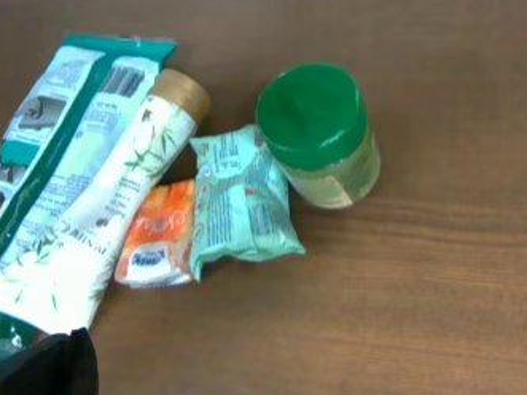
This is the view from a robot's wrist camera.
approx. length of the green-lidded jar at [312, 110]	0.099m
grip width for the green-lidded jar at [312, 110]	0.059m
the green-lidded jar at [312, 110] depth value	0.315m
